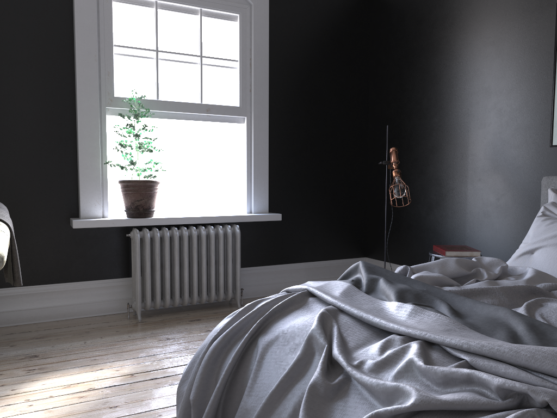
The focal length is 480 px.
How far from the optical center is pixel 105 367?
10.6 feet

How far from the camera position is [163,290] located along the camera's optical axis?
4.49 meters

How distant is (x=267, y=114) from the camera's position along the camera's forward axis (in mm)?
4996

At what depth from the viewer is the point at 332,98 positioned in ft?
18.0

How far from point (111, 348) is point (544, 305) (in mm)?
2894

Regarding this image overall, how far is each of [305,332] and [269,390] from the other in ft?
0.93

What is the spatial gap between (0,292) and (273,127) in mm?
3022

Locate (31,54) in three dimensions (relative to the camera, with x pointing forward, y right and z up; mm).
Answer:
(4099, -2101, 1393)

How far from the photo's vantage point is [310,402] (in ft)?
5.32

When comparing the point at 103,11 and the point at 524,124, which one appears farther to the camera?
the point at 103,11

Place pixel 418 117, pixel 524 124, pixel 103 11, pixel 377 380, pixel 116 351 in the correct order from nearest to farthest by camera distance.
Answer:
1. pixel 377 380
2. pixel 116 351
3. pixel 524 124
4. pixel 103 11
5. pixel 418 117

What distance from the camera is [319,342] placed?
5.99 ft

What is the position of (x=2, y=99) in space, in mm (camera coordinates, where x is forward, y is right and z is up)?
(4030, -2302, 992)

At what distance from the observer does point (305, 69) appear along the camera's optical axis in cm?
532

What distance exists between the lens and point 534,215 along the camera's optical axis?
390 centimetres

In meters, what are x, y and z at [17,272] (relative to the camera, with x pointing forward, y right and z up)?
(3.00, -1.63, -0.33)

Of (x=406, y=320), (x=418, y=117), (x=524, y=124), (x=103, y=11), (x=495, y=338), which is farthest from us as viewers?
(x=418, y=117)

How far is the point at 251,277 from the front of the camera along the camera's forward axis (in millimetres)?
5173

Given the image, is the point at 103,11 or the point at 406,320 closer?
the point at 406,320

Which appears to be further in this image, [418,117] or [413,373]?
[418,117]

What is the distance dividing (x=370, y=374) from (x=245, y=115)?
371 centimetres

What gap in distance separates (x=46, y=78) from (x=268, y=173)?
2.22 metres

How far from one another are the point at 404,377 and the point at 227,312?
324 cm
